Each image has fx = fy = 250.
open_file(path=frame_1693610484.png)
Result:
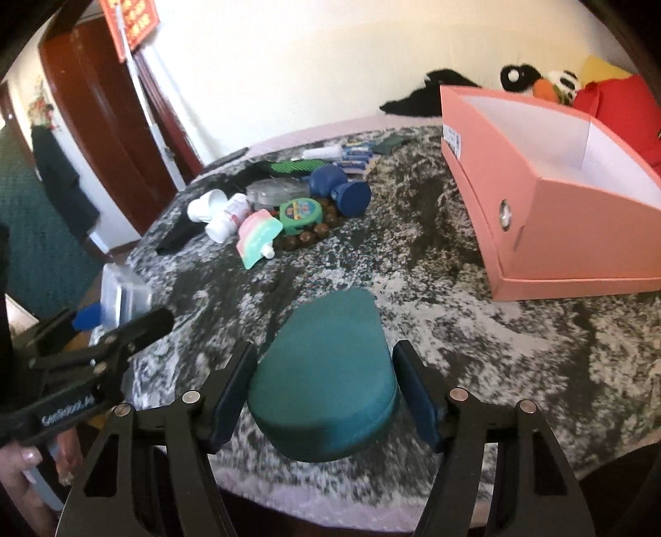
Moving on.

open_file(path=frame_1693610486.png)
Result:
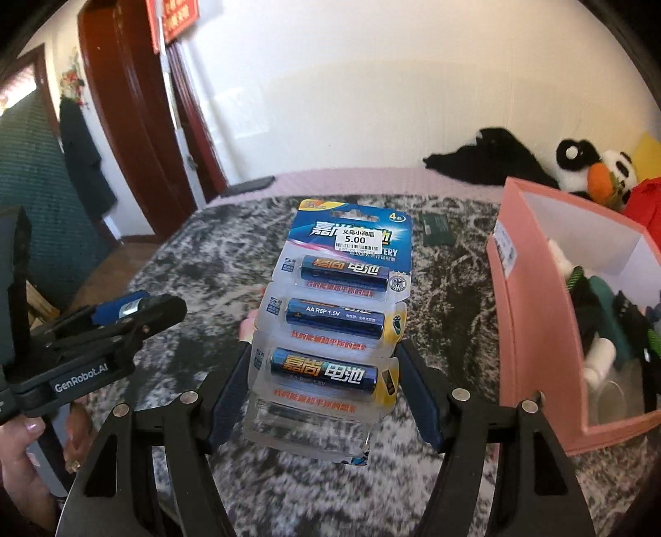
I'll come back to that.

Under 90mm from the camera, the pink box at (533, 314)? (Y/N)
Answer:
N
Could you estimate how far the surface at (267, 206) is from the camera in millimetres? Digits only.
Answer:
567
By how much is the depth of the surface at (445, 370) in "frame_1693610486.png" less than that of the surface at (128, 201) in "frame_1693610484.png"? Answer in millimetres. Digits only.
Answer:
1042
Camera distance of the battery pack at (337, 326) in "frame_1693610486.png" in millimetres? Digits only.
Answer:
123
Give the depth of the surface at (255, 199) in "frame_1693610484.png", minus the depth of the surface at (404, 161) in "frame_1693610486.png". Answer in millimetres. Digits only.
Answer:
-319
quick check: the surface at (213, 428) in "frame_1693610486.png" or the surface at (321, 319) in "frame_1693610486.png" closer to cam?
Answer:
surface at (213, 428) in "frame_1693610486.png"
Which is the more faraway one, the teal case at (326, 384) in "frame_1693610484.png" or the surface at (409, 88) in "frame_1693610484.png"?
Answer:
surface at (409, 88) in "frame_1693610484.png"
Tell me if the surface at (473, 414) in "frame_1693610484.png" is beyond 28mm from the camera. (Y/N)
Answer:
Y
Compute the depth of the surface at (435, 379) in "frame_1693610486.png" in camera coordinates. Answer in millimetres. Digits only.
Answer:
80
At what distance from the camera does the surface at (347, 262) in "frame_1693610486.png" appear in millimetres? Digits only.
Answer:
139
